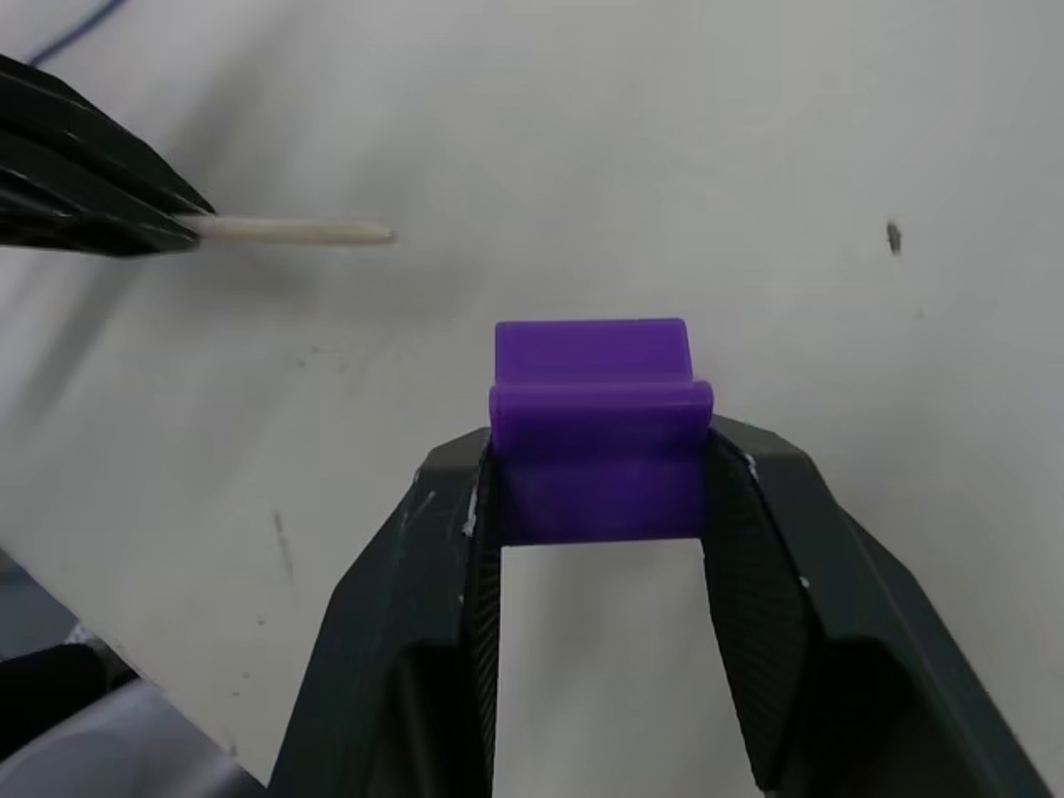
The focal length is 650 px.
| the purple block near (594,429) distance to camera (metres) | 0.085 |
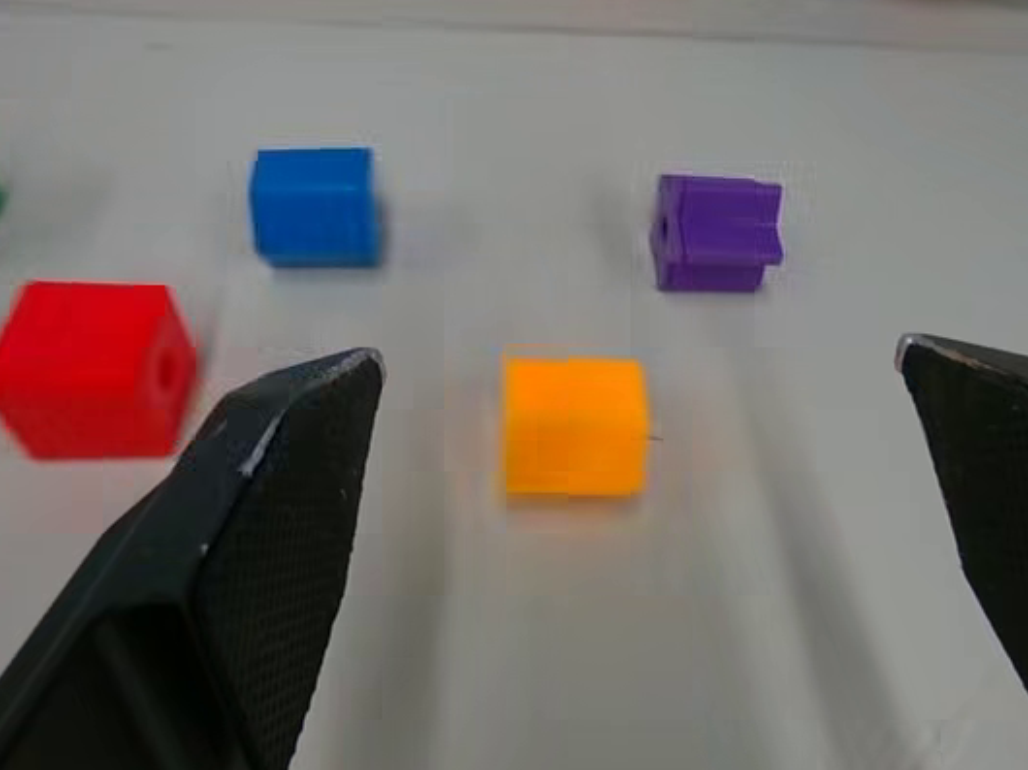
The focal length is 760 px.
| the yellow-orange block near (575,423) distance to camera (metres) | 0.160 |
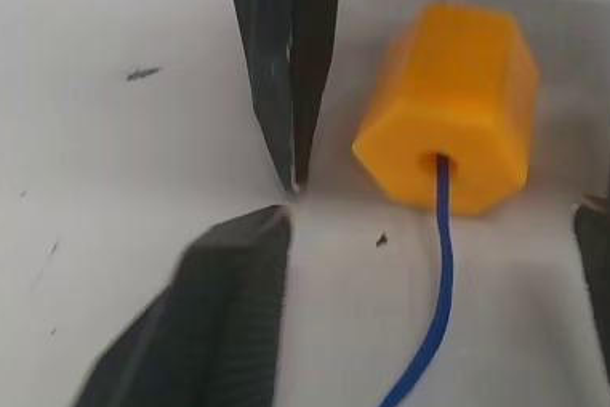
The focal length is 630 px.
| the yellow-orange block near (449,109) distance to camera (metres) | 0.102 |
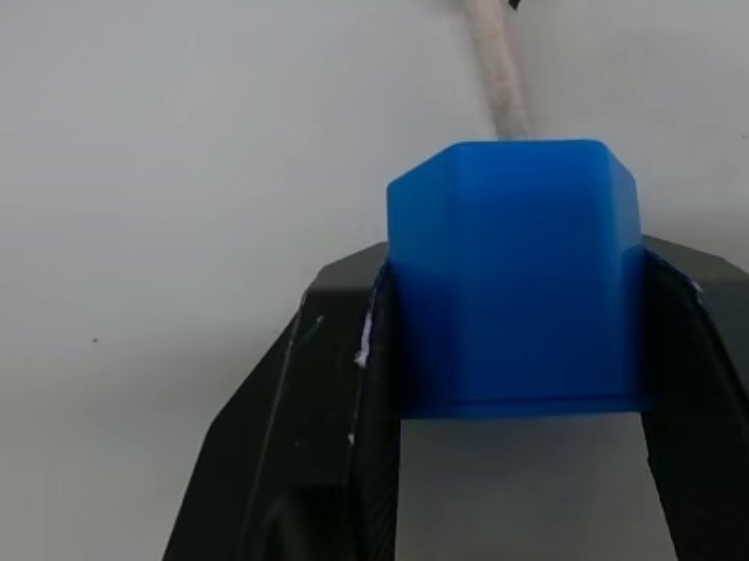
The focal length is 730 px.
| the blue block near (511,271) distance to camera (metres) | 0.077 |
